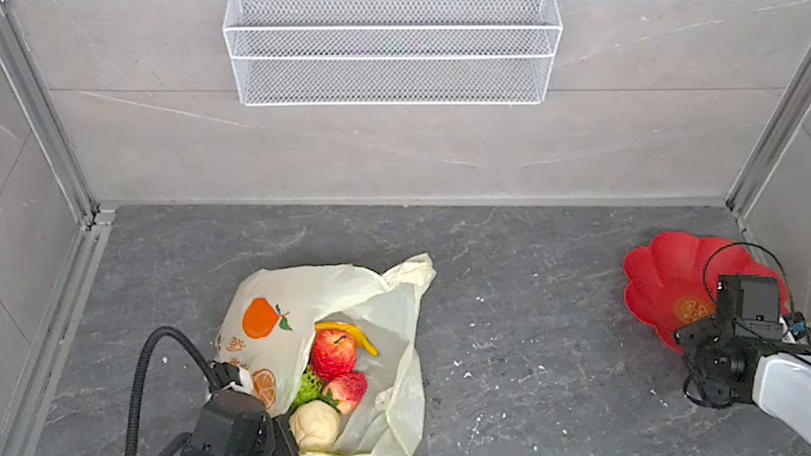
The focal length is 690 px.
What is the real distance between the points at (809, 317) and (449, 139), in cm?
65.2
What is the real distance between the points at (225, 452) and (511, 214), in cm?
72.9
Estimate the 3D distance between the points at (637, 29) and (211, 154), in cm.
70.4
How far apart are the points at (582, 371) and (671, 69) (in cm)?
48.1
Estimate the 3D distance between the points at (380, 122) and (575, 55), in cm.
32.5
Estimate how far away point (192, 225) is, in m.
1.21
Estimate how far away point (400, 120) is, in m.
1.13
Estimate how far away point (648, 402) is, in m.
0.99
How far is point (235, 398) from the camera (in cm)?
68.5
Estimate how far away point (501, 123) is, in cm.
112.8
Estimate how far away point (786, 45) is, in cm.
102.7
